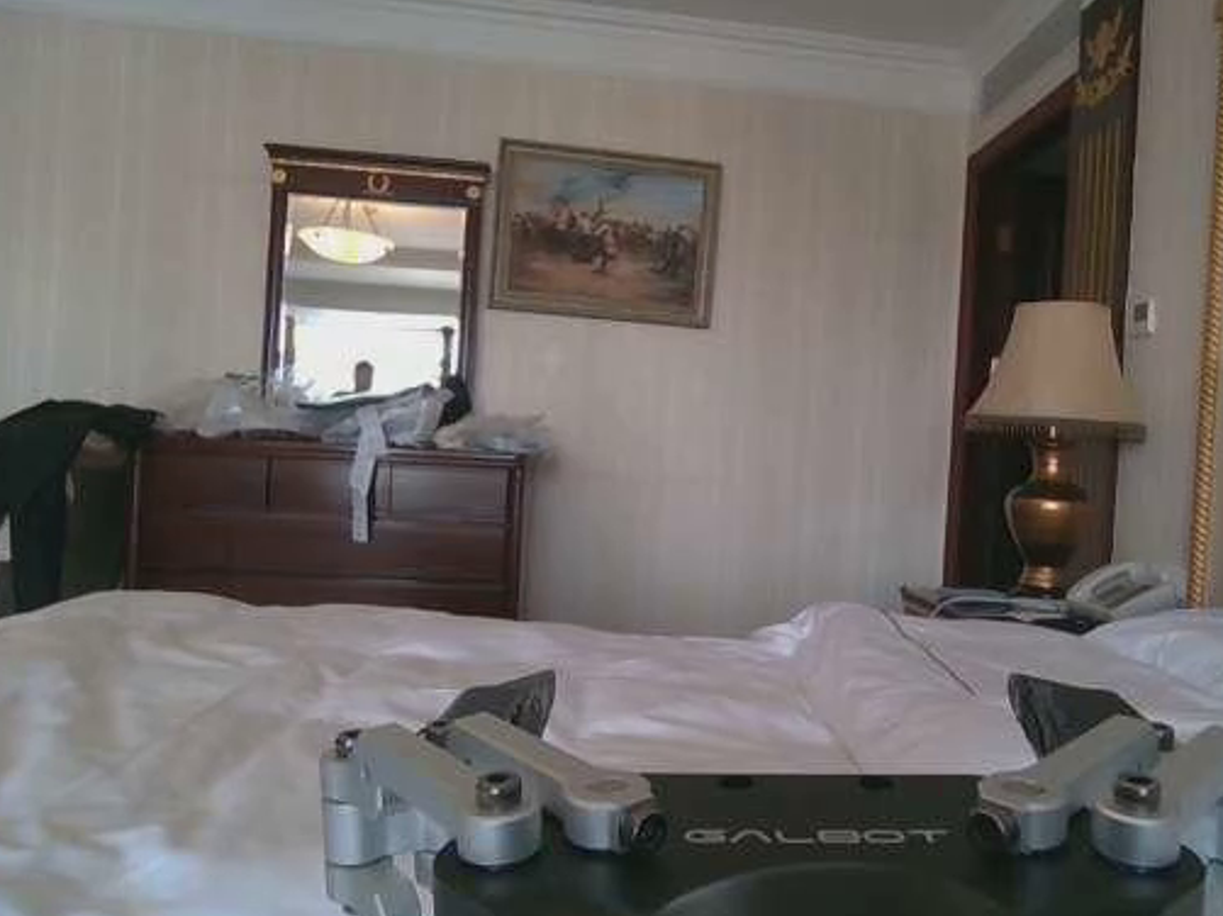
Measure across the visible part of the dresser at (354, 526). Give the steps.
Physical span ≈ 116.2 cm
Edge pixels: (133, 512), (522, 538)
Span in the image = √((522 − 133)² + (538 − 512)²) = 390 px
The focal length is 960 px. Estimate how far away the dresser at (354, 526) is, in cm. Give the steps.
Depth = focal length × physical span ÷ span in the image = 960 × 116.2 ÷ 390 = 286.0 cm
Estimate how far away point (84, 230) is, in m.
3.267
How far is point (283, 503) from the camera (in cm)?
291.0
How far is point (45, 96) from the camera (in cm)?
324.4
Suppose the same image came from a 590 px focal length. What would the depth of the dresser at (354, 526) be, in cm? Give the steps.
Depth = focal length × physical span ÷ span in the image = 590 × 116.2 ÷ 390 = 175.8 cm
